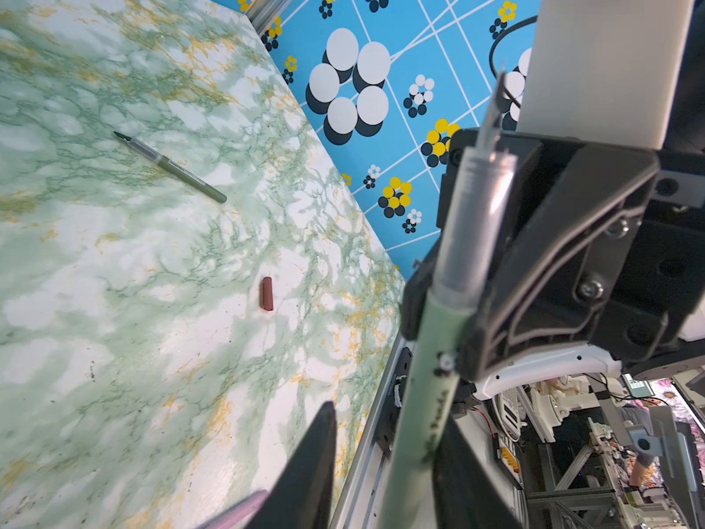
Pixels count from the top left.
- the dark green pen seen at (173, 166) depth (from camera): 14 in.
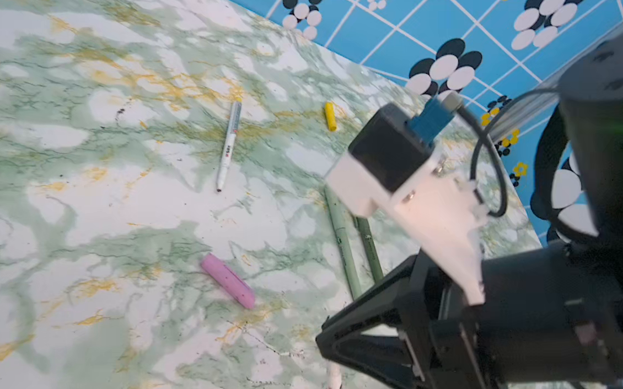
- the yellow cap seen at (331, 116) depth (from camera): 21 in.
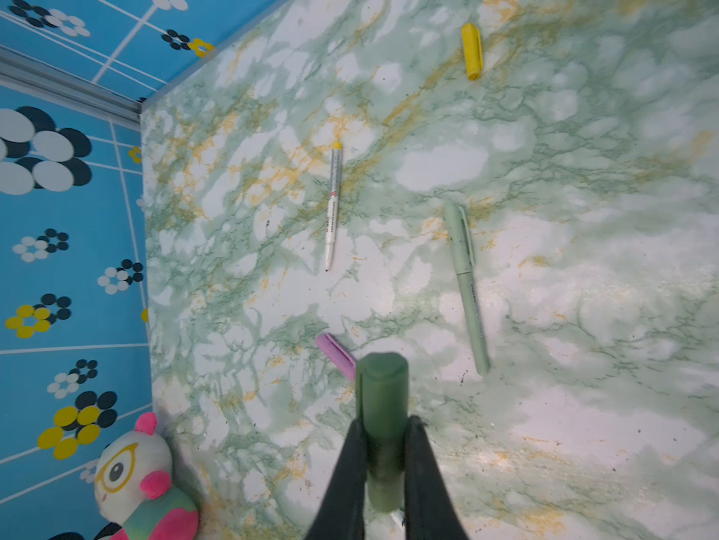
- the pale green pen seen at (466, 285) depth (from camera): 10 in.
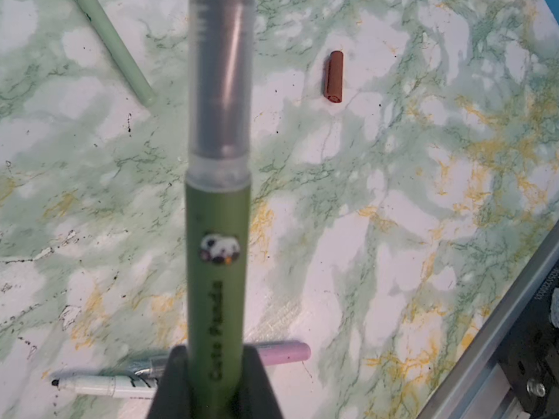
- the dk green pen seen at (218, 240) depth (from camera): 3 in.
